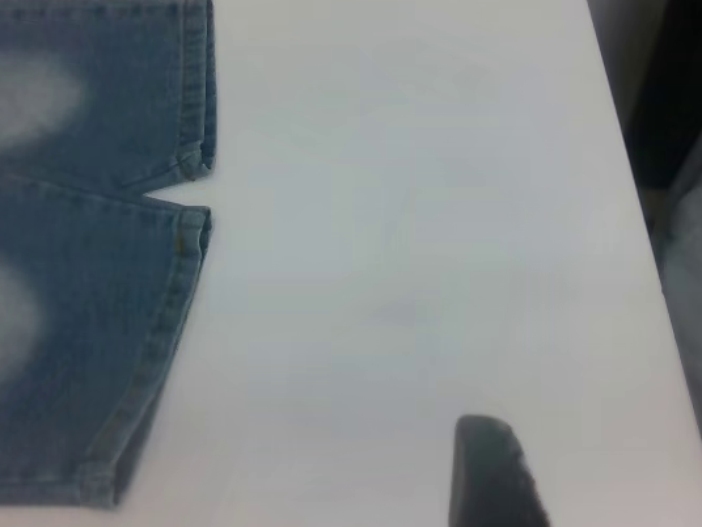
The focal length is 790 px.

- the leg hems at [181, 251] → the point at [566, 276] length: 23.0 cm
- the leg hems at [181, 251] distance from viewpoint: 48.4 cm
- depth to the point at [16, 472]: 41.3 cm
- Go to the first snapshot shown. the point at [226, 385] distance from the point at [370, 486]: 9.5 cm
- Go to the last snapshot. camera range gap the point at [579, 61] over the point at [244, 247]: 7.5 cm
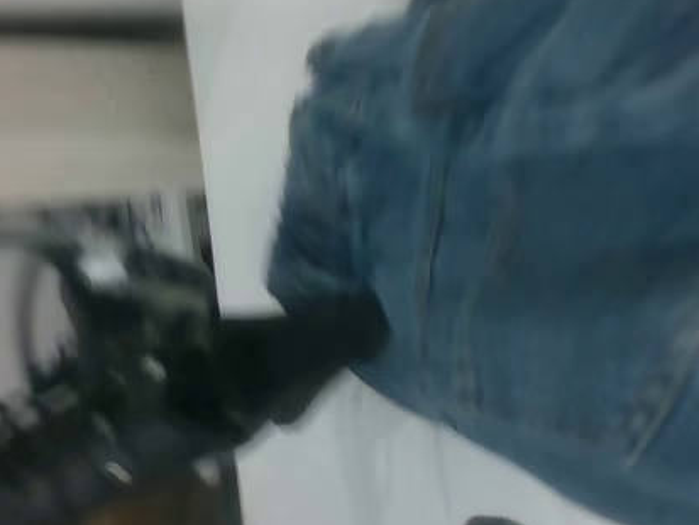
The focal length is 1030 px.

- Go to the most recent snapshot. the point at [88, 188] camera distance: 88.5 cm
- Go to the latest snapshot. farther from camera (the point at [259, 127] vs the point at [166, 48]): The point at [166, 48]
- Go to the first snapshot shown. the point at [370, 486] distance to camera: 40.9 cm
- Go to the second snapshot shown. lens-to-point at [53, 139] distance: 83.8 cm
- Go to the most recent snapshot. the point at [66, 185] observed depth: 87.2 cm
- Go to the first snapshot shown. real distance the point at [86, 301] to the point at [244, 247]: 9.9 cm
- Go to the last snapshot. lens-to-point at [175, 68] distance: 88.0 cm
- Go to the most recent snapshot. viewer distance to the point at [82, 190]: 88.4 cm
